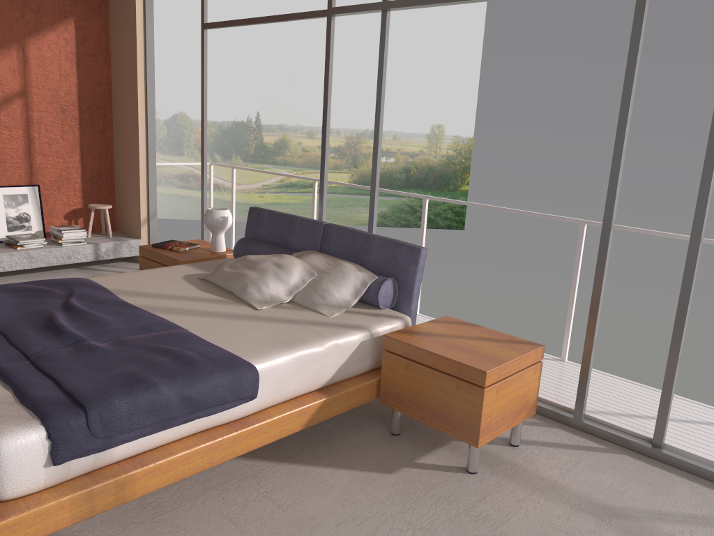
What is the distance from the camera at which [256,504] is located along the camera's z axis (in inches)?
106

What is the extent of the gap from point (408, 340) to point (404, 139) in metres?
21.2

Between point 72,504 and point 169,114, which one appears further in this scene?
point 169,114

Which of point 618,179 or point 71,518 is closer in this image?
point 71,518

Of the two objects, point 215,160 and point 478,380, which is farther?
point 215,160

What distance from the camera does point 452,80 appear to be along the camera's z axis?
23272 mm

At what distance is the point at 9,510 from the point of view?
81.5 inches

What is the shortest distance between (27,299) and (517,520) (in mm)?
2743

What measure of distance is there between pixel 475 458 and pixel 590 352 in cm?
95

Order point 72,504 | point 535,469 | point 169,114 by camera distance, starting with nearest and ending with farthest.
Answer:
point 72,504, point 535,469, point 169,114

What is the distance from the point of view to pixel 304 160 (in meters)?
23.3

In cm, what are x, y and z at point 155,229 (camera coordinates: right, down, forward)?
(-220, -42, 673)

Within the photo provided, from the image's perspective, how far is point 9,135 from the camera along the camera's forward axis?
606 cm

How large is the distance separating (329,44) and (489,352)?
2.64m

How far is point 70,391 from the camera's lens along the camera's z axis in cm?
232

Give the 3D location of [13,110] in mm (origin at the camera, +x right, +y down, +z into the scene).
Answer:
(-3356, -1537, 6044)

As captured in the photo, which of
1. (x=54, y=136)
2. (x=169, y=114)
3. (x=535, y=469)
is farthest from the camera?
(x=169, y=114)

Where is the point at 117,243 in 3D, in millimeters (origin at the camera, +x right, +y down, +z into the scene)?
(-2510, -252, 6479)

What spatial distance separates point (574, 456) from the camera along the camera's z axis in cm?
325

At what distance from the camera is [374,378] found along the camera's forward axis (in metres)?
3.31

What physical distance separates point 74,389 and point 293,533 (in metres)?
1.03

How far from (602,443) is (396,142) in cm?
2098

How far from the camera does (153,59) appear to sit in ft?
20.8
